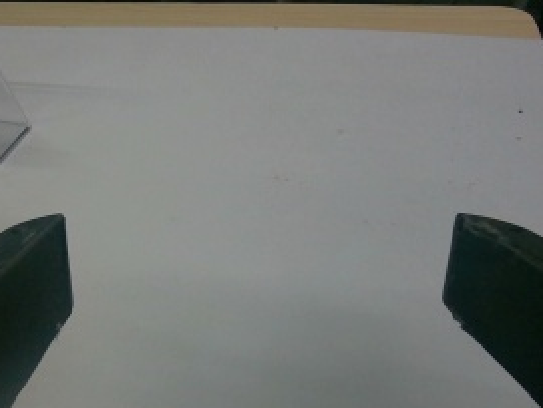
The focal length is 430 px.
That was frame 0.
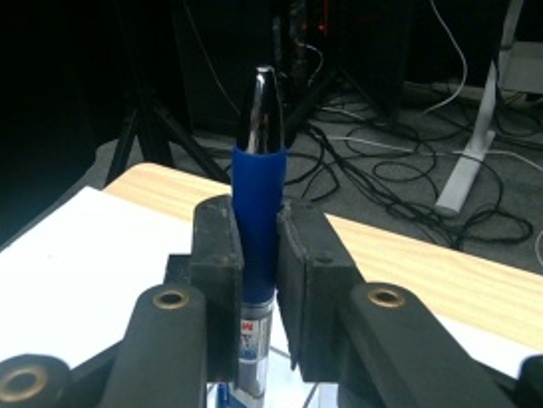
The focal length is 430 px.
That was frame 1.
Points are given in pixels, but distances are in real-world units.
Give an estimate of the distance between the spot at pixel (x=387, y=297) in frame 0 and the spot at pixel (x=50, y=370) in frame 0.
14.1 cm.
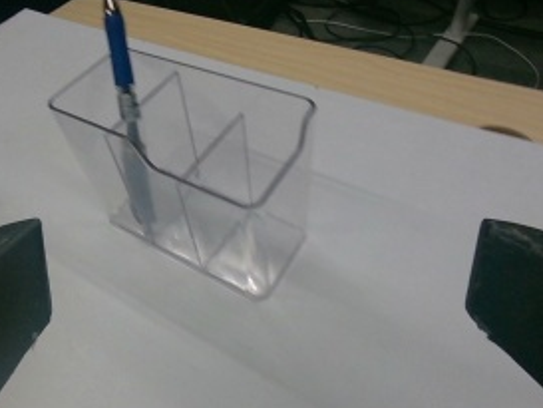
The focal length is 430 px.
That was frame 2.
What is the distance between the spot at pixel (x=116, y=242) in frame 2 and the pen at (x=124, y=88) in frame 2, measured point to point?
10.0 cm.
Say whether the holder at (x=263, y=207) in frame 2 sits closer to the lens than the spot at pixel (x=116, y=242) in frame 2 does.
Yes.
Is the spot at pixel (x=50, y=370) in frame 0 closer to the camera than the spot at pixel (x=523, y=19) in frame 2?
Yes.
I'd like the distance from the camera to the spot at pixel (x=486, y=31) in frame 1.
170.9 cm.
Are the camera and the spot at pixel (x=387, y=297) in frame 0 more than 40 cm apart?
No.
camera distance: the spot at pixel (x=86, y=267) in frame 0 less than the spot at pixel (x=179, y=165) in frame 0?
Yes.
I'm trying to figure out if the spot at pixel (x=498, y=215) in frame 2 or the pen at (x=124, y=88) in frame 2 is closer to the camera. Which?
The pen at (x=124, y=88) in frame 2.
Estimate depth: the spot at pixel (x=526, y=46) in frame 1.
136.7 cm.
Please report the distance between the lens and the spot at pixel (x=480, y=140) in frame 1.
153.6 cm.
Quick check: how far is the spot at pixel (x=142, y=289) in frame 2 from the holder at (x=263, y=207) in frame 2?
11.1 cm.
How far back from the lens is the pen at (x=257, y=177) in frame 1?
9.4 cm.
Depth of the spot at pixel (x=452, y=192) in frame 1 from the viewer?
142.6 cm.
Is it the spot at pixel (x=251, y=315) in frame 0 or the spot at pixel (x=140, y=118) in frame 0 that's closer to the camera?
The spot at pixel (x=251, y=315) in frame 0.
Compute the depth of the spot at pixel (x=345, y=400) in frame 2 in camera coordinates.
21.5 cm.
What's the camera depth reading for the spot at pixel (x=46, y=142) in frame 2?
34.6 cm.
